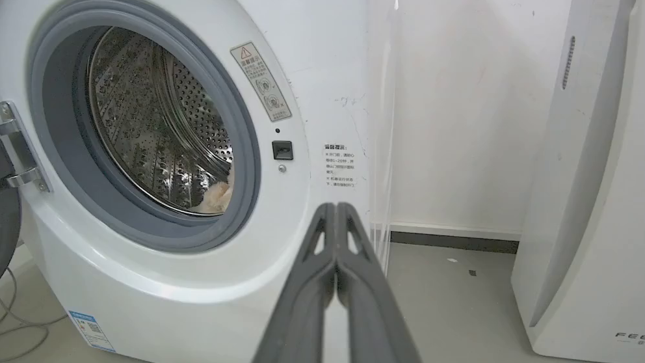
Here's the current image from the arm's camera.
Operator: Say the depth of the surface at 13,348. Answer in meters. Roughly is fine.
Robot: Roughly 0.73 meters.
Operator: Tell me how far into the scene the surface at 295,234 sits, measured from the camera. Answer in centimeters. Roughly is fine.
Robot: I'd estimate 41 centimeters.
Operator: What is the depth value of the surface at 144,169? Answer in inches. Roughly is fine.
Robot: Somewhere near 23 inches.
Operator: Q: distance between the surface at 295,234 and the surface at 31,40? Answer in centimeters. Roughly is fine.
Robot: Approximately 40 centimeters.
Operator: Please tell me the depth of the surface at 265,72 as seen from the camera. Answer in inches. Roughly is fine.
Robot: Roughly 13 inches.
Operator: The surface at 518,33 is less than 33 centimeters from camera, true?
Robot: Nope
